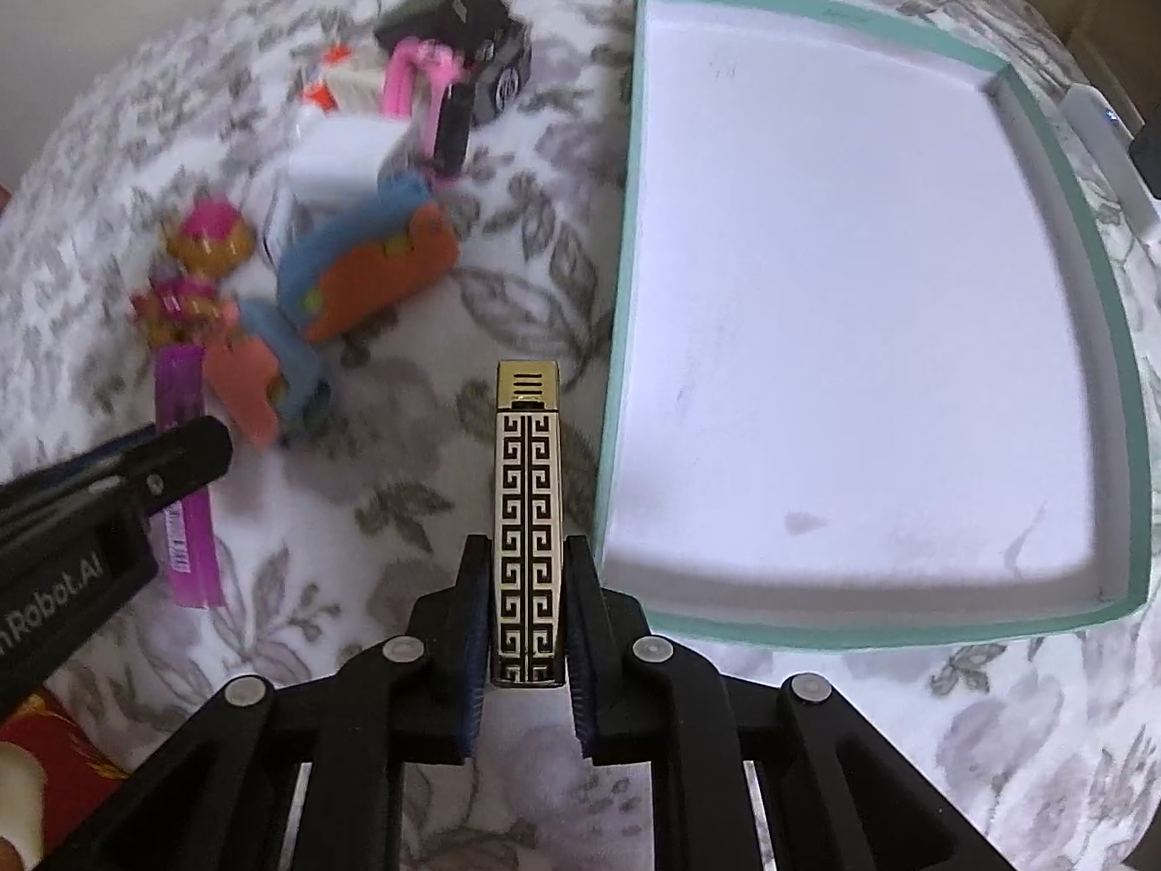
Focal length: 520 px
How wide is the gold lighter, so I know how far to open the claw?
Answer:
1.4 cm
